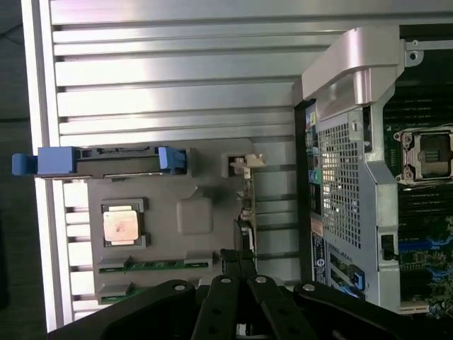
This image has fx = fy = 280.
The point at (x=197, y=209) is 6 inches above the table.
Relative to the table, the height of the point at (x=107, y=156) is 6 inches.
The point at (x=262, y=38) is 0 inches above the table.
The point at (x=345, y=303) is 11 inches above the table.
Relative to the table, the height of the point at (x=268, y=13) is 0 inches.
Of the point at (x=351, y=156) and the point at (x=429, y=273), the point at (x=351, y=156) is higher.
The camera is 15 inches above the table.
